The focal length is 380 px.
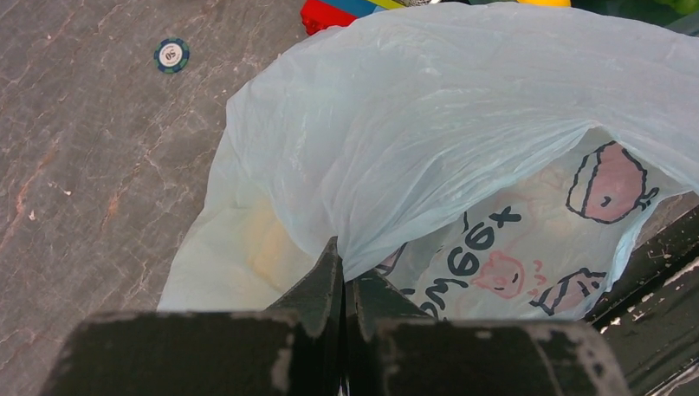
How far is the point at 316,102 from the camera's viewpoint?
0.17 m

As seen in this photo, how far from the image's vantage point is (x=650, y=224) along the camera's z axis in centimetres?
32.3

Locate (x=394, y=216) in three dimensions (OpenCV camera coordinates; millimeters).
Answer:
(14, 6, 118)

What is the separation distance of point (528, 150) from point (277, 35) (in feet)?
1.13

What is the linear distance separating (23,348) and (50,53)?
32.3 centimetres

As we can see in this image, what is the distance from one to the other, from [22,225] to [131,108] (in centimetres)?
17.2

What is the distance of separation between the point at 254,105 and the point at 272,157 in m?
0.04

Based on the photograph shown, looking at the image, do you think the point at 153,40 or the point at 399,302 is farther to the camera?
the point at 153,40

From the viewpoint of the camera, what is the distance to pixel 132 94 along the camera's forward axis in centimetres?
40.5

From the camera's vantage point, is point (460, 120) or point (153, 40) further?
point (153, 40)

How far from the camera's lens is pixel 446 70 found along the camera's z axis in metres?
0.13

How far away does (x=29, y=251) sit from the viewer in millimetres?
397

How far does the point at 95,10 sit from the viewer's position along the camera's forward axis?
1.394ft

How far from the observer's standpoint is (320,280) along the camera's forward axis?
3.87 inches

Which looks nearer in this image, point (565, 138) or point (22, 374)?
point (565, 138)

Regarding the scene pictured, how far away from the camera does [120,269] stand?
0.38m

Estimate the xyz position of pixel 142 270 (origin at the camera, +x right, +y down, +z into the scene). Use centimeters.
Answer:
(-21.0, 7.4, 37.8)
